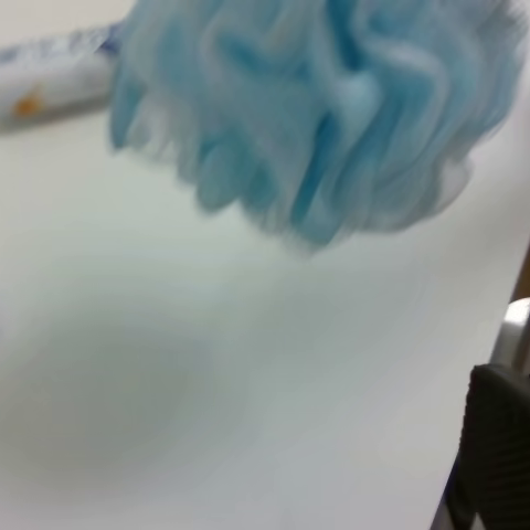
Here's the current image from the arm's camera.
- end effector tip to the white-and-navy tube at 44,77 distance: 0.41 m.
